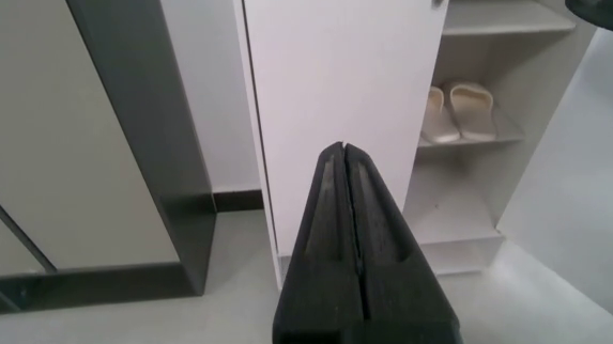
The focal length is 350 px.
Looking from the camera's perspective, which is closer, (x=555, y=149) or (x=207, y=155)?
(x=555, y=149)

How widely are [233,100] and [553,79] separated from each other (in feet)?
2.02

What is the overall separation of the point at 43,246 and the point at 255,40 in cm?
55.8

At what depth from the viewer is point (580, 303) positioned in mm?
770

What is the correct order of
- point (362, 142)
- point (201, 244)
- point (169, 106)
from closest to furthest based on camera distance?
1. point (362, 142)
2. point (169, 106)
3. point (201, 244)

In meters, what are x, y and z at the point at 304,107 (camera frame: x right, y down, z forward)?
(-0.002, -0.092, 0.493)

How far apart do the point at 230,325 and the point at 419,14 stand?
690mm

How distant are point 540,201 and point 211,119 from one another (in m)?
0.70

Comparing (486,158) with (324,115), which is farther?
(486,158)

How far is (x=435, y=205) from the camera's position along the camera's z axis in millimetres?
796

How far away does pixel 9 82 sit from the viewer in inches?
17.69

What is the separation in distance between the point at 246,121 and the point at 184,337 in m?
0.49

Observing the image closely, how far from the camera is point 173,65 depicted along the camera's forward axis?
706mm

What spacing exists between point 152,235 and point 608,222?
77.8cm

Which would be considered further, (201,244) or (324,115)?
(201,244)

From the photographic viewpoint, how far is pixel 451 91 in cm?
70.2

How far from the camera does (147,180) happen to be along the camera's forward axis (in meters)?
0.57

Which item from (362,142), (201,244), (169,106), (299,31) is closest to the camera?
(299,31)

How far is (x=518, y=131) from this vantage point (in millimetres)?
649

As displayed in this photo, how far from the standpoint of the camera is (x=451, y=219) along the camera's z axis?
770mm

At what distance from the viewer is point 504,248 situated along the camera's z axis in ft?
2.63

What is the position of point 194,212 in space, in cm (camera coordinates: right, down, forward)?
(-25.1, 9.0, 79.0)

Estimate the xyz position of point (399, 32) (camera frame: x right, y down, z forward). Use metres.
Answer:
(0.117, -0.176, 0.432)
